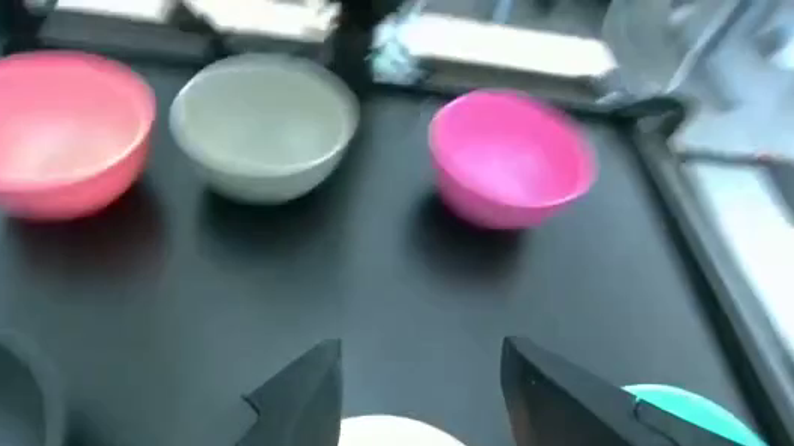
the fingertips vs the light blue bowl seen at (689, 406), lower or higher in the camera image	higher
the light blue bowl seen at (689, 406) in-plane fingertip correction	right 206 mm / down 147 mm
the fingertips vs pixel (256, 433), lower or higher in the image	higher
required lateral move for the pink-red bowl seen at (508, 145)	right
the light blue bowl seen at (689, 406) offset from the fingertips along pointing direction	183 mm
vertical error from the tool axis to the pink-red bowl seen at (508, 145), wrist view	up 3 mm
